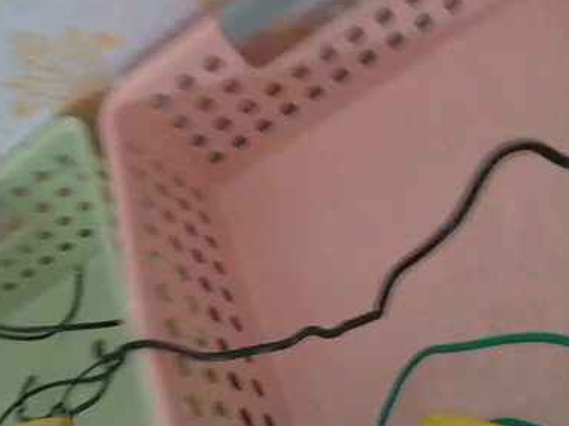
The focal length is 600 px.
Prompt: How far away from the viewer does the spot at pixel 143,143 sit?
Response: Maybe 10 inches.

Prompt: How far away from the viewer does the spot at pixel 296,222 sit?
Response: Maybe 11 inches.

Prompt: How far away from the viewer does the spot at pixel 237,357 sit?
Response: Maybe 9 inches.

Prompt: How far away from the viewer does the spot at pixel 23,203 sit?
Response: Maybe 11 inches.

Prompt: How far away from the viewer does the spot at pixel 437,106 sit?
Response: Maybe 11 inches.

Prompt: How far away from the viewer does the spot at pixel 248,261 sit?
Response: Maybe 11 inches.

